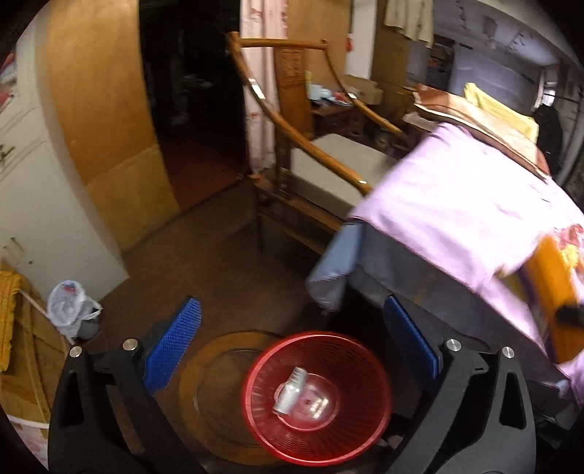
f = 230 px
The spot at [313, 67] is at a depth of 1.68 m.
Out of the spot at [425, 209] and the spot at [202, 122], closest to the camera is the spot at [425, 209].
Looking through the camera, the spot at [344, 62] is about 1.92 m away.
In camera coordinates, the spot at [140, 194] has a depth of 1.13 m.
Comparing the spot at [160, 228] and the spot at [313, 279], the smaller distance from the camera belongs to the spot at [313, 279].
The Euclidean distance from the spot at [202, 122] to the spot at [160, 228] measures 2.17 m.
